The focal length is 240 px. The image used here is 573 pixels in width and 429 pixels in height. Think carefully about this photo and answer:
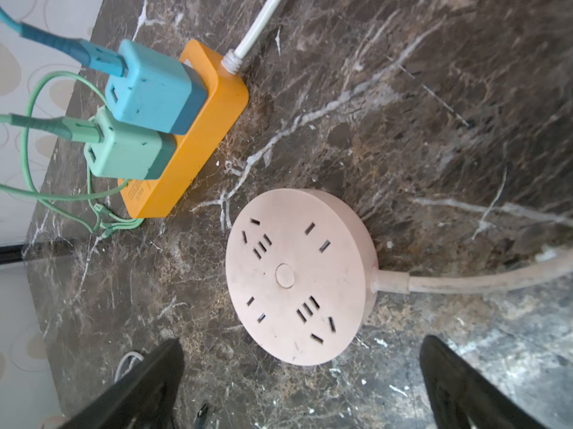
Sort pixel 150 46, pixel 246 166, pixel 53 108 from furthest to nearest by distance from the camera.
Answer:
pixel 53 108 → pixel 150 46 → pixel 246 166

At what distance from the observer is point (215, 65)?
0.17m

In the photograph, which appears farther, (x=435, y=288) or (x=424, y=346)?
(x=435, y=288)

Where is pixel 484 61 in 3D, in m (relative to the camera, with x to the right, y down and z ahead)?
(0.096, -0.070, 0.109)

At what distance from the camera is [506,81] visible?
0.344 feet

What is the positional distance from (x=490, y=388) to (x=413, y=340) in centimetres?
7.9

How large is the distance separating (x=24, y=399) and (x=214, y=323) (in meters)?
0.59

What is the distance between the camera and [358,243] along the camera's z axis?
12.5cm

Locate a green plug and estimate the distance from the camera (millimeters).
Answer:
(126, 156), 176 millimeters

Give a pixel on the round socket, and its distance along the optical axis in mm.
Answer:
(297, 274), 142 mm

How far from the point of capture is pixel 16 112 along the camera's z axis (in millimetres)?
412

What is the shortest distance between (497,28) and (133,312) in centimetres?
40.7

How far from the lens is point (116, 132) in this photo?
16.1 centimetres

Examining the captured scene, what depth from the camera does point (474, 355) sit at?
0.12 meters

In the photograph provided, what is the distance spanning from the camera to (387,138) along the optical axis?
136 mm

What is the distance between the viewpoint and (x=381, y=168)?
139 mm

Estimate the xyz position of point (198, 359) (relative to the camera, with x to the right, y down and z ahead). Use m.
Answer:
(-0.085, 0.134, 0.246)

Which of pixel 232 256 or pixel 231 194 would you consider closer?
pixel 232 256

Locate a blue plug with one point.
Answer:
(152, 88)

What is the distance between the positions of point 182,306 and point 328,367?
0.16 m
